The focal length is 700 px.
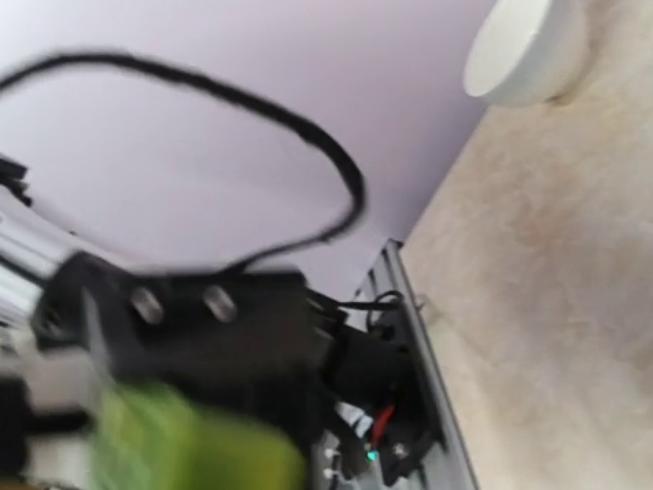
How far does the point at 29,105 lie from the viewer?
691 millimetres

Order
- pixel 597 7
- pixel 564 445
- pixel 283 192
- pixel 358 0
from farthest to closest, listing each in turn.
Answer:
pixel 283 192 → pixel 358 0 → pixel 597 7 → pixel 564 445

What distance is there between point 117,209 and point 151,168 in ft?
0.222

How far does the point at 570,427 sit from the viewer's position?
0.375m

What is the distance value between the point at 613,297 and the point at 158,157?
0.498 metres

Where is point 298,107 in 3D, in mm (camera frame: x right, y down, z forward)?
(-29, -139, 704)

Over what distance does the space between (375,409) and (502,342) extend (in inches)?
5.81

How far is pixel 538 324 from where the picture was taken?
0.448m

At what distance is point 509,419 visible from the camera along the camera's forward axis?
17.02 inches

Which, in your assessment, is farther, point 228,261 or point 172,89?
point 228,261

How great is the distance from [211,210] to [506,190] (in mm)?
337

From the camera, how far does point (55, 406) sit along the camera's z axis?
8.52 inches

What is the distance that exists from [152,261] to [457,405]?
1.429ft

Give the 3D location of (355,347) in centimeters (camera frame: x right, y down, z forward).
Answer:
(2.4, 8.3, 56.3)

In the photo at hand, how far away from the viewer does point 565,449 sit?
368mm

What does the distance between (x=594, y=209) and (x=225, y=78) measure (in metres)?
0.394

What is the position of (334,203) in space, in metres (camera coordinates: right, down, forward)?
(0.008, -0.045, 0.767)

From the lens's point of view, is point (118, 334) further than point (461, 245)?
No

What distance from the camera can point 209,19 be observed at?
25.63 inches

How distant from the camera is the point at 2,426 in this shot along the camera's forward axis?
203 millimetres

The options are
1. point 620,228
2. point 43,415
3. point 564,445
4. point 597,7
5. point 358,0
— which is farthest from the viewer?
point 358,0

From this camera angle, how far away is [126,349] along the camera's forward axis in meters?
0.150

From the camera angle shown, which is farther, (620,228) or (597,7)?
(597,7)
